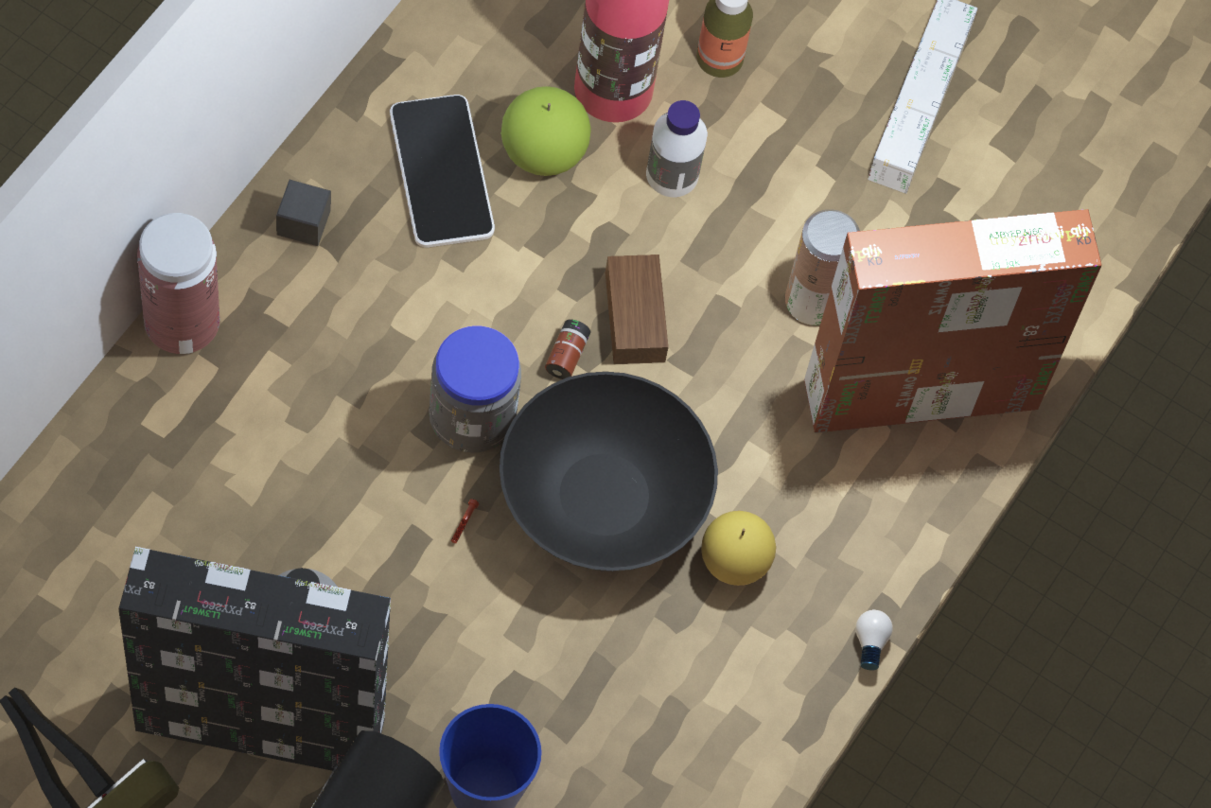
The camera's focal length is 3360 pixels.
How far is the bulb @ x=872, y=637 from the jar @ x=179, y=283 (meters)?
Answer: 0.68m
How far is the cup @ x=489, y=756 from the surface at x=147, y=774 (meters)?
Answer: 0.33m
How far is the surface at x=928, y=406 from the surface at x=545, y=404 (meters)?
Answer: 0.35m
